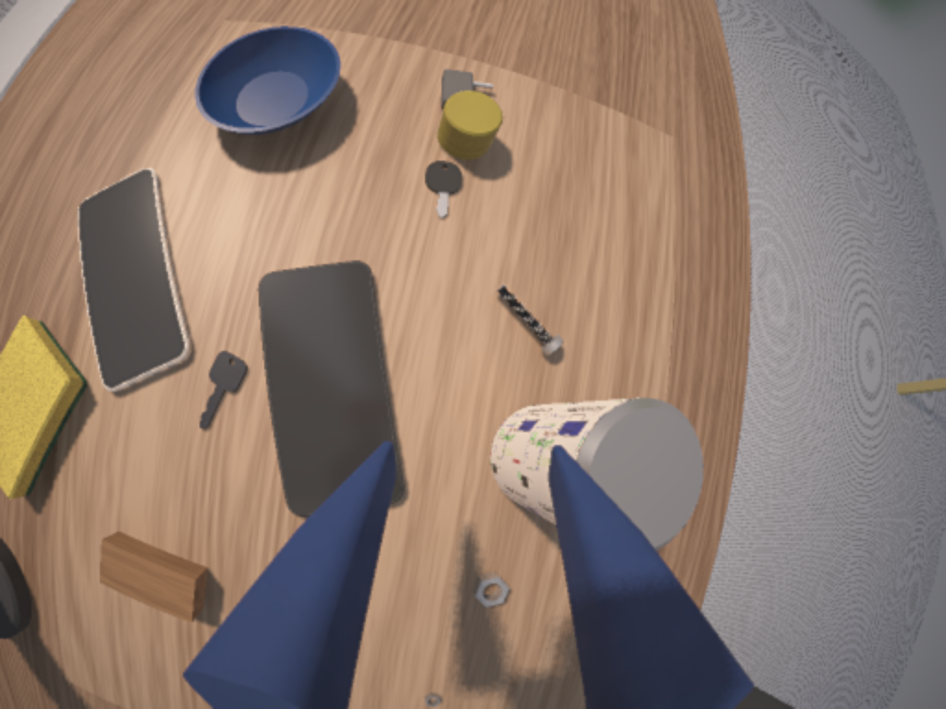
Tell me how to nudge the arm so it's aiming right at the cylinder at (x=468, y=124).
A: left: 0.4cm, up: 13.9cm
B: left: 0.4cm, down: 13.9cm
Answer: A
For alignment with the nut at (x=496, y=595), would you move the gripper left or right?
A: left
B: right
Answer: B
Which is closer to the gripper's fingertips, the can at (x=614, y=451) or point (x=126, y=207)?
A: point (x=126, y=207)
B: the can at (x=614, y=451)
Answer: B
